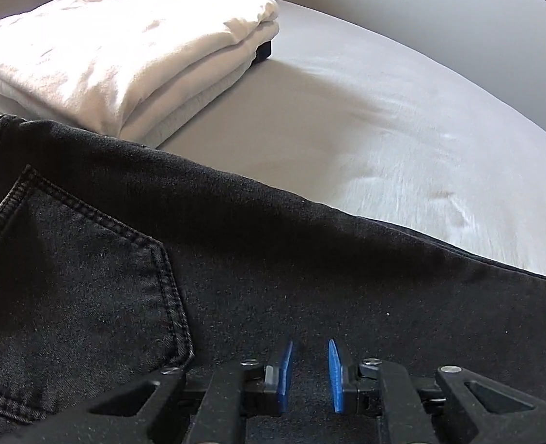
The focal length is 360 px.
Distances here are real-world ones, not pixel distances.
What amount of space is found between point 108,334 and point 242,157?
235 millimetres

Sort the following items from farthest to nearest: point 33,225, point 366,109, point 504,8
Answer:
point 504,8 > point 366,109 > point 33,225

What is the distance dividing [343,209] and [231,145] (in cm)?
13.0

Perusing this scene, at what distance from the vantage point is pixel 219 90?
408 millimetres

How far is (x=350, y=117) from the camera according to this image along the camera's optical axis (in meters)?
0.472

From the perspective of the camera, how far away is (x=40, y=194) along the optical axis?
177 mm

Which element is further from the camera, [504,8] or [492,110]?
[504,8]

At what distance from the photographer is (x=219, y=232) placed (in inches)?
8.39

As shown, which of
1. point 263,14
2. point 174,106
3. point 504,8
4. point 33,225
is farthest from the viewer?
point 504,8

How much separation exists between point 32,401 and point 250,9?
0.477m

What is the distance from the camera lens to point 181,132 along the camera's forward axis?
0.358 m

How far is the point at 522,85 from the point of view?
145.0cm

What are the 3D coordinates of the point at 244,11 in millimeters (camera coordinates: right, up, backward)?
(-44, 278, -419)

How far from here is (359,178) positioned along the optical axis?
0.379 m

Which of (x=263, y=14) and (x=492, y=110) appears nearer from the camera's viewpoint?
(x=263, y=14)

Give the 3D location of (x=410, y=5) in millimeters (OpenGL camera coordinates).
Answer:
(637, 1104, -1473)

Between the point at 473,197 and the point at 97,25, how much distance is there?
497mm

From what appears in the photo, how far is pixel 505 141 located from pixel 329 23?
1.772ft

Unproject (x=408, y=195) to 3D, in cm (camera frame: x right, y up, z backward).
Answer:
(14.9, 3.1, -38.2)

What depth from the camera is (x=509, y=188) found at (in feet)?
1.592

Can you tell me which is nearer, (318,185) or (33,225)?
(33,225)

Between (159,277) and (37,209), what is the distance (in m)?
0.082

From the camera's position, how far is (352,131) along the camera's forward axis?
446mm
